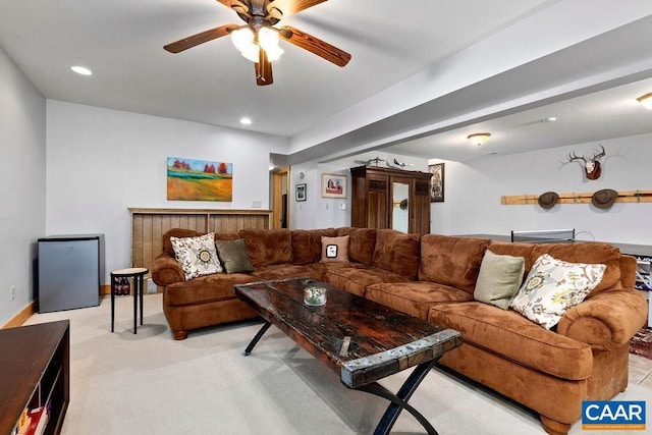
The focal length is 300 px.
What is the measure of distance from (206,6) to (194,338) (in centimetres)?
256

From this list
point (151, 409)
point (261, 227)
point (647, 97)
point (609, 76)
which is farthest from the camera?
point (261, 227)

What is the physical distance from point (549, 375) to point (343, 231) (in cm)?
276

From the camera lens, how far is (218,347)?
2.43 meters

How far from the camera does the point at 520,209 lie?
5.95m

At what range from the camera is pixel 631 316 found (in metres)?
1.56

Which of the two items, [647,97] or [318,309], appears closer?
[318,309]

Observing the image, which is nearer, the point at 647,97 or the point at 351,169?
the point at 647,97

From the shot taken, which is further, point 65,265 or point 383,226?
point 383,226

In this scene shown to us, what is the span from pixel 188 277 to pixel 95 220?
2178 mm

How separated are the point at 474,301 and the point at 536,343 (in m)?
0.79

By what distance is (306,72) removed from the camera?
114 inches

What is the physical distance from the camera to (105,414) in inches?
64.1

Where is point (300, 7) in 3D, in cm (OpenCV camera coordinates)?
(-15, -120, 172)

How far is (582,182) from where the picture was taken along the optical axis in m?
5.10

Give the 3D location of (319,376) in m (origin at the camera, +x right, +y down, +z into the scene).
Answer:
(-0.04, 1.06, 2.00)

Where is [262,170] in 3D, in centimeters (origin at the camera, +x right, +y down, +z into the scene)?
(-108, -80, 514)

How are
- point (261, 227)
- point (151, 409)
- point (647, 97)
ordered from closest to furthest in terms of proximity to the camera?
point (151, 409)
point (647, 97)
point (261, 227)

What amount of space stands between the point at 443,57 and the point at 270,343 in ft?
9.30

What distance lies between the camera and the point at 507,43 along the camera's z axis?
219 centimetres

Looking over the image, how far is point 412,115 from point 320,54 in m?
1.47

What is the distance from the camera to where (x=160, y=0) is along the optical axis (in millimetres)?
1942

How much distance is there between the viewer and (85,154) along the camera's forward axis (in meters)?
3.88
